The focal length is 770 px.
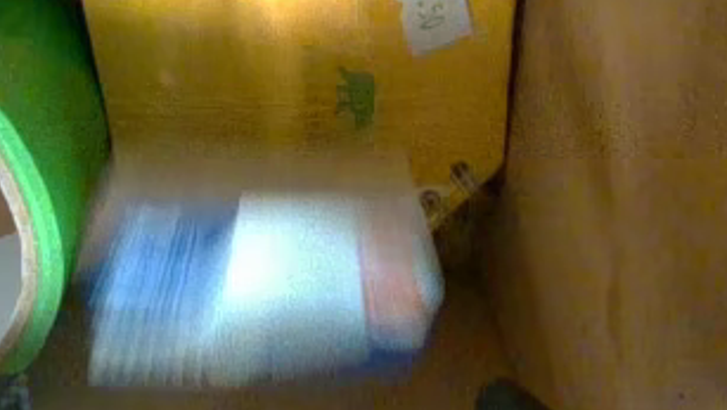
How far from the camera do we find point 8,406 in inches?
3.32

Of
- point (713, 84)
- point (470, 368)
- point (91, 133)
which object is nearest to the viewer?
point (713, 84)

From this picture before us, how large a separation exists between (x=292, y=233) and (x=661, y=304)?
0.197 ft

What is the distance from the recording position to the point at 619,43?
108 mm

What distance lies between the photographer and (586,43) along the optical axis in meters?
0.118

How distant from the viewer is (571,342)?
0.131 meters

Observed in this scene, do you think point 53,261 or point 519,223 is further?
point 519,223

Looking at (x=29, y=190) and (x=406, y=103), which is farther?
(x=406, y=103)

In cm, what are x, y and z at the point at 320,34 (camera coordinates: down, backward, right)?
(-3.1, -13.9, -0.8)

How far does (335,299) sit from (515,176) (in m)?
0.046

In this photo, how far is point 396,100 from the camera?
0.491 ft

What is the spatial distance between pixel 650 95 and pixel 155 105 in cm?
8.8

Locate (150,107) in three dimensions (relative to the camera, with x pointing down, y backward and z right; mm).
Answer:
(-19, -145, -42)

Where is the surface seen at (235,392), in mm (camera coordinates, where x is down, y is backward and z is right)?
(36, -151, -25)

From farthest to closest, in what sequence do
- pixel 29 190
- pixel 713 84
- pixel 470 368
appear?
1. pixel 470 368
2. pixel 29 190
3. pixel 713 84

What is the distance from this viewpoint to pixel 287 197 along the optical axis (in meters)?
0.141

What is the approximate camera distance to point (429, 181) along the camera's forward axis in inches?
6.38

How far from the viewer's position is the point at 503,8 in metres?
0.142

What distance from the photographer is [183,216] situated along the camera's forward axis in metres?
0.136

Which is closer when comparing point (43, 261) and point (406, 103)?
point (43, 261)

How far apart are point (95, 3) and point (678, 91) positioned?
9.5 cm

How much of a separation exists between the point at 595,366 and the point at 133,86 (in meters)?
0.092
